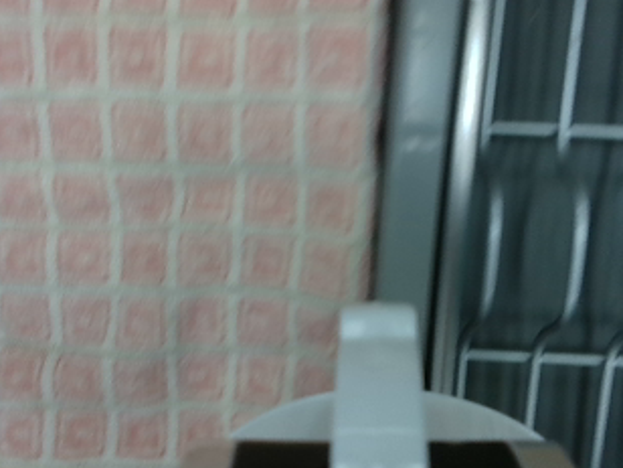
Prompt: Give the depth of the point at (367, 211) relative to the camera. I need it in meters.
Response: 0.202 meters

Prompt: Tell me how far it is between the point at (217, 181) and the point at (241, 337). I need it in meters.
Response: 0.057 meters

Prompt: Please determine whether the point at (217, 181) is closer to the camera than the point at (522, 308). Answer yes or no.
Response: yes

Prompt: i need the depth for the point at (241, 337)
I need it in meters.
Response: 0.224 meters

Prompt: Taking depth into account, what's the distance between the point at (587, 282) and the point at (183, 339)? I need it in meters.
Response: 0.176 meters

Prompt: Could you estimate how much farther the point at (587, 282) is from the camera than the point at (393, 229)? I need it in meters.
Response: 0.085 meters

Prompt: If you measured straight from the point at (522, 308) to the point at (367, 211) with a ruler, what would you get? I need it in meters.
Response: 0.114 meters

